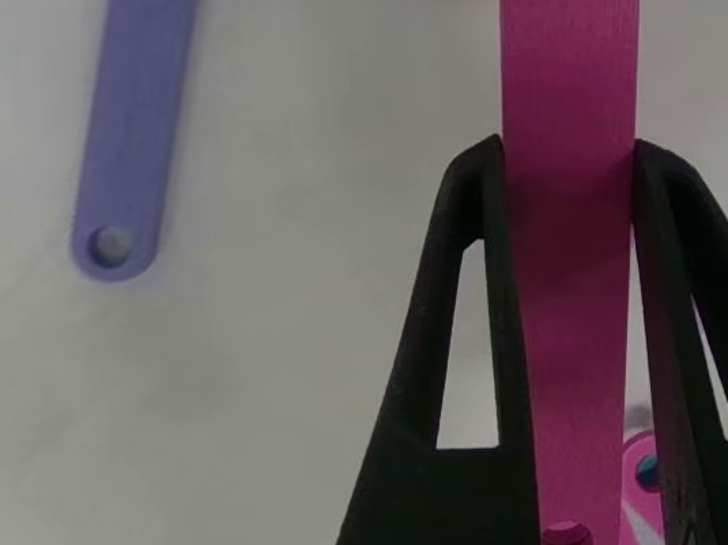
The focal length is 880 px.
The distance between the lens and the pink bar at (x=572, y=63) is 4.4 in.
Looking at pixel (x=583, y=34) and pixel (x=358, y=26), the camera sits closer to pixel (x=583, y=34).
The camera depth at pixel (x=715, y=42) is 8.2 in.
From where the picture was taken, pixel (x=123, y=381) is about 8.8 in away.
Looking through the camera, pixel (x=246, y=341) is about 8.7 in away.
The depth of pixel (x=256, y=53) is 8.5 in.
Pixel (x=210, y=113) sits 8.5 in from the camera.
The distance separating the pink bar at (x=572, y=63) and pixel (x=246, y=341) is roughly 5.1 in.
